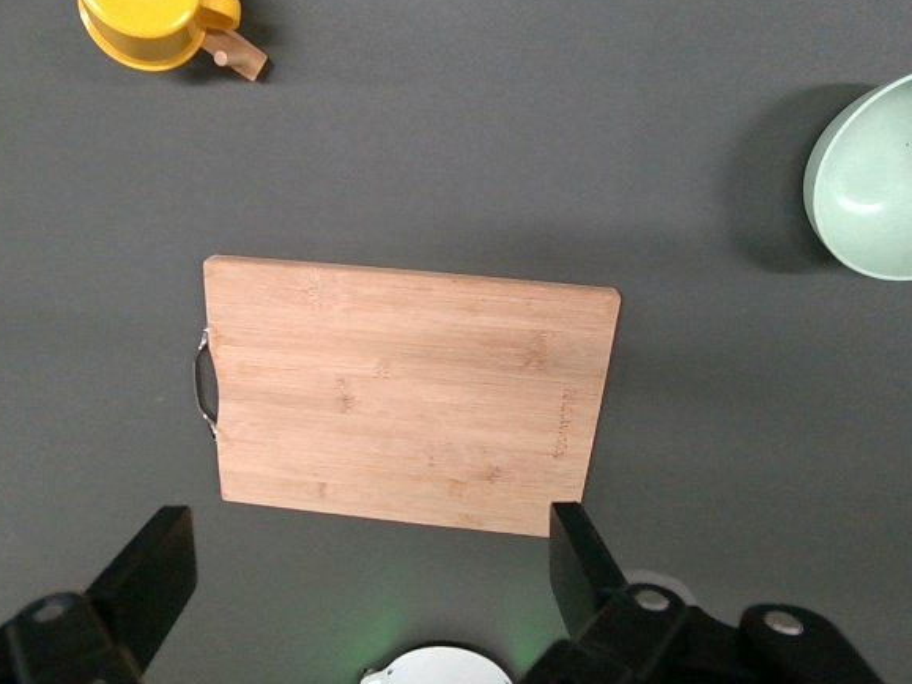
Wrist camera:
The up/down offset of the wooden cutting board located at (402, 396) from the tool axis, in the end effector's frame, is 4cm down.
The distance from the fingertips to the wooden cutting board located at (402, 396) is 35cm.
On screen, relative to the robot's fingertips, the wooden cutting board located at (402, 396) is higher.
